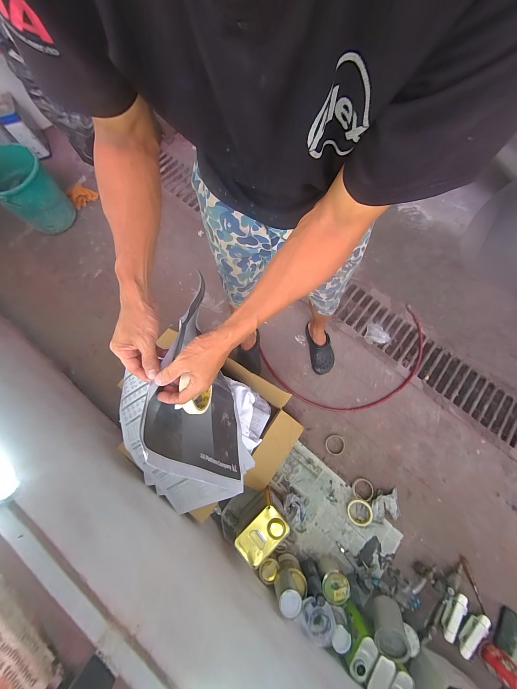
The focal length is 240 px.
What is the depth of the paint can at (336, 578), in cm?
91.9
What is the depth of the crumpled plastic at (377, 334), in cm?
127.2
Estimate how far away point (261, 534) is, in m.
0.857
